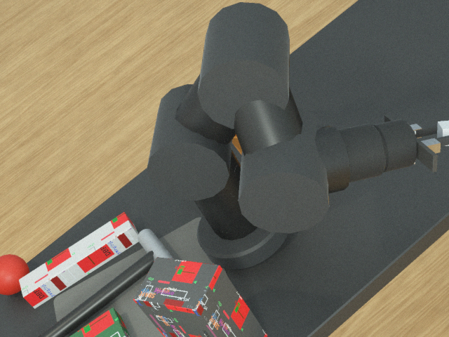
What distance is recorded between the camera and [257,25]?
3.051 ft

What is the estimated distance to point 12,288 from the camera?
4.181 ft

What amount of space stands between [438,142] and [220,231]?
0.335 meters

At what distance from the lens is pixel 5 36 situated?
361.2cm

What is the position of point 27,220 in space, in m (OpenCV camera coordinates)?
(-0.643, 0.168, 2.556)

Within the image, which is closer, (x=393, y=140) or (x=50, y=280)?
(x=393, y=140)

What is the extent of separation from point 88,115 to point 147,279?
194.5cm

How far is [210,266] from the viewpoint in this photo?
0.941 metres

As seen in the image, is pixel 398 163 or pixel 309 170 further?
pixel 398 163

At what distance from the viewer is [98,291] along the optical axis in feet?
3.913

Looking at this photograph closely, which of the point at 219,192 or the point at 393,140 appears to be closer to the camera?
the point at 393,140

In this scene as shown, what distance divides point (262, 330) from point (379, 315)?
2.632 ft

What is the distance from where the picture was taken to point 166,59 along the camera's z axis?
2.890 meters

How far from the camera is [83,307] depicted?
1.181 metres

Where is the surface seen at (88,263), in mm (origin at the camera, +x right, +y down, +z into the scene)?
(-219, 152, 1254)

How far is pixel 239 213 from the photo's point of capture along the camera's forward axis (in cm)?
110.1

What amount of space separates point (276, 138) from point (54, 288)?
52.1 cm
